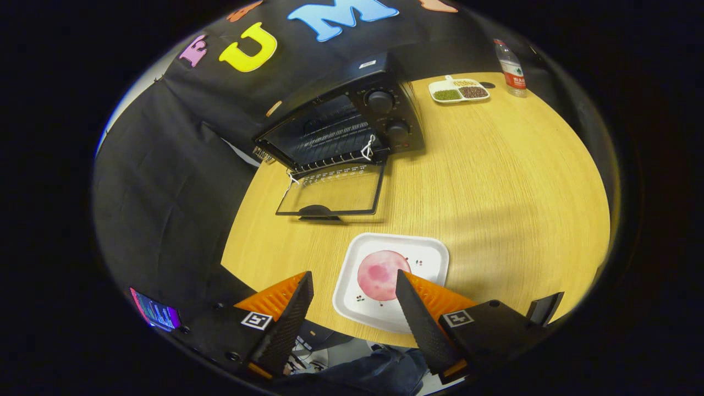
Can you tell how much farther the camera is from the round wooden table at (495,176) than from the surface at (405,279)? Around 9.9 centimetres deeper.
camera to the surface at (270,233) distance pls The camera is 42.5 centimetres from the surface at (270,233).
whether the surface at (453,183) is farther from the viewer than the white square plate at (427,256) Yes.
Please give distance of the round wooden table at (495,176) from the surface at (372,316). ~31.9 centimetres
